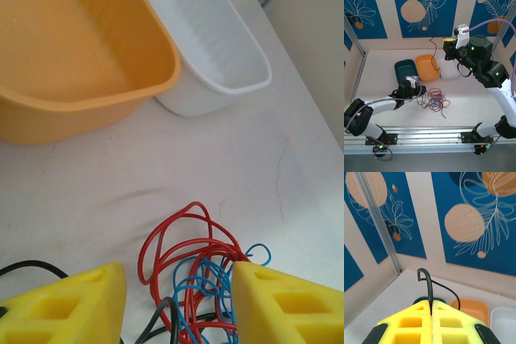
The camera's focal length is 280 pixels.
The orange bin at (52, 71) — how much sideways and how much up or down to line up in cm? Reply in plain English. 10.1 centimeters left and 4.7 centimeters up should do it.
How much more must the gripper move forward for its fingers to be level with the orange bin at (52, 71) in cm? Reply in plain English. The orange bin at (52, 71): 16.9 centimeters.
